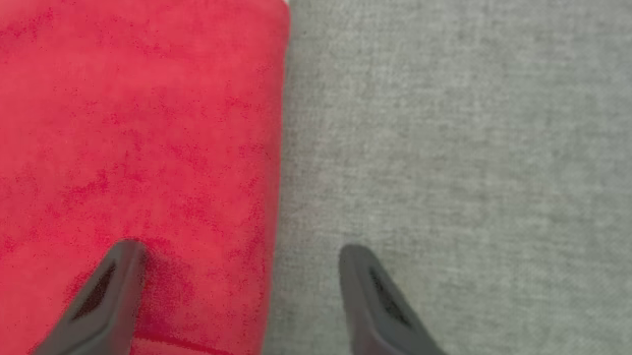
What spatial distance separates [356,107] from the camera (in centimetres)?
12.6

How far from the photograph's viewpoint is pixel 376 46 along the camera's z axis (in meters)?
0.13

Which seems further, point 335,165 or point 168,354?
point 335,165

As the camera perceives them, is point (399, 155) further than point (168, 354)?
Yes

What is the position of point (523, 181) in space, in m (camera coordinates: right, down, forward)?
(0.045, 0.001, 0.118)

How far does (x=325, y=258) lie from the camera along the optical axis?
11.6 cm

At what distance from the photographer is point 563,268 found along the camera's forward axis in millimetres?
112

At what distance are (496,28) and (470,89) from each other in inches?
0.66

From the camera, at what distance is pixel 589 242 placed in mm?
113

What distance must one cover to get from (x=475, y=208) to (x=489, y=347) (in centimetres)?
3.0

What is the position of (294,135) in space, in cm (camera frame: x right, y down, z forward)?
(-0.6, -1.0, 12.5)

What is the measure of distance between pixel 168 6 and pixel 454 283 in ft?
0.29

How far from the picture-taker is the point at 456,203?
0.12m

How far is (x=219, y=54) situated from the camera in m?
0.11

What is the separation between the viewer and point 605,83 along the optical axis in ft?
0.40

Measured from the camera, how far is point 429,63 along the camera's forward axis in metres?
0.13

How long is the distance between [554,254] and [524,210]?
0.01 metres

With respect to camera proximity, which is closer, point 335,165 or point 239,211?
point 239,211

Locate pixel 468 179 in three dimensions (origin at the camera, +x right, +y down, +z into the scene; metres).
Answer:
(0.034, 0.001, 0.119)

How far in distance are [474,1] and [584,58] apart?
0.094 ft

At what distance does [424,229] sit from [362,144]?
2.5 centimetres
